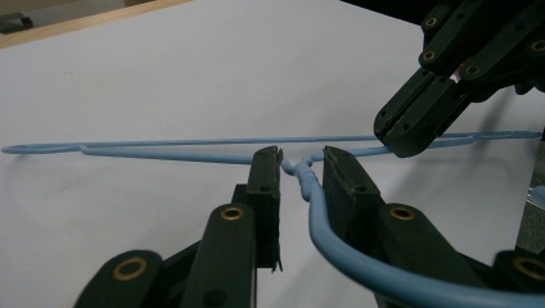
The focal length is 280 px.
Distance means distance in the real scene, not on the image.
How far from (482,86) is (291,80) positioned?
204 millimetres

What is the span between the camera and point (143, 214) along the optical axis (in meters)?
0.18

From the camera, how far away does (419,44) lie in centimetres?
39.5

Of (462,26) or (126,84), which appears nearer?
(462,26)

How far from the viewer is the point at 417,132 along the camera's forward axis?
133mm

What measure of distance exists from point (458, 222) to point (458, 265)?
6.53 inches

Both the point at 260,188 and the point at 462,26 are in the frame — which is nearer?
the point at 260,188

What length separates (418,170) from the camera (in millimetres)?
224

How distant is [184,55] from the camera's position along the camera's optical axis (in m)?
0.33

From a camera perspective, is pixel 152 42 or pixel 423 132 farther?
pixel 152 42

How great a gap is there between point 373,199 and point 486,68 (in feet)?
0.31

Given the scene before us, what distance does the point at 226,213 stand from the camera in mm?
73

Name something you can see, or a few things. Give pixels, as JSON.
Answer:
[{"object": "blue hanger", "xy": [193, 149]}]

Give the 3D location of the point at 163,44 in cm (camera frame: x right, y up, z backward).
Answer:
(-13.7, 13.8, -34.9)

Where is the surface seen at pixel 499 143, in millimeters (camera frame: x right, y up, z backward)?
(207, 10, -253)

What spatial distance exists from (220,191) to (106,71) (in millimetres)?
208

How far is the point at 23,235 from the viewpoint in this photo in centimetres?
16.7

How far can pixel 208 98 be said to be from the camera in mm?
276
